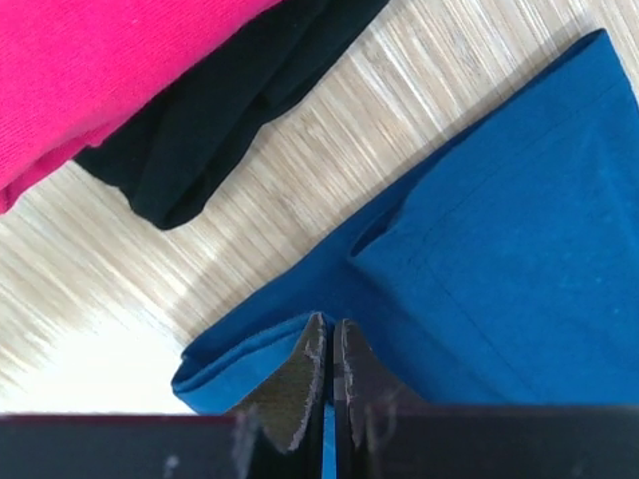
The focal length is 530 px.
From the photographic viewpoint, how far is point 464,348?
8.69 inches

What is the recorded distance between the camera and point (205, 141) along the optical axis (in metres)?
0.15

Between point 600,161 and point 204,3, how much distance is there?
17.1 centimetres

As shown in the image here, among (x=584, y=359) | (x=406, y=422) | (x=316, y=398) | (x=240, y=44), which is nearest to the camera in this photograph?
(x=406, y=422)

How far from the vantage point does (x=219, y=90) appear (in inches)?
5.77

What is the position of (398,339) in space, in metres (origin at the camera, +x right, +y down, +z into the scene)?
(0.033, 0.042, 0.217)

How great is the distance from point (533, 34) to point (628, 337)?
0.473 feet

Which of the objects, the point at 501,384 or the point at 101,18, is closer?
the point at 101,18

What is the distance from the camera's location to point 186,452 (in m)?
0.03

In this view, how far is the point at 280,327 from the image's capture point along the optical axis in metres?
0.20

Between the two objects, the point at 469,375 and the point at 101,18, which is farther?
the point at 469,375

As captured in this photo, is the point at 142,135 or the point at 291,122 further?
the point at 291,122

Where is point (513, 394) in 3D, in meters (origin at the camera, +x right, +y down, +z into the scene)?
(0.089, 0.071, 0.233)

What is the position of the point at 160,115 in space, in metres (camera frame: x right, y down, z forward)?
(-0.043, -0.033, 0.145)

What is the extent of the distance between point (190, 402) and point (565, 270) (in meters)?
0.16

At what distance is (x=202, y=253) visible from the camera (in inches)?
7.74

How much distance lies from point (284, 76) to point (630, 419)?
143 mm

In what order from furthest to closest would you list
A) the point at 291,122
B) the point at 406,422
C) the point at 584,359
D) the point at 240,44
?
1. the point at 584,359
2. the point at 291,122
3. the point at 240,44
4. the point at 406,422

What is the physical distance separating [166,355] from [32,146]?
109mm

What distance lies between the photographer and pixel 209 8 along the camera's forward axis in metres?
0.11

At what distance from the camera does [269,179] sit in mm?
194

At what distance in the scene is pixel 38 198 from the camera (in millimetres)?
182
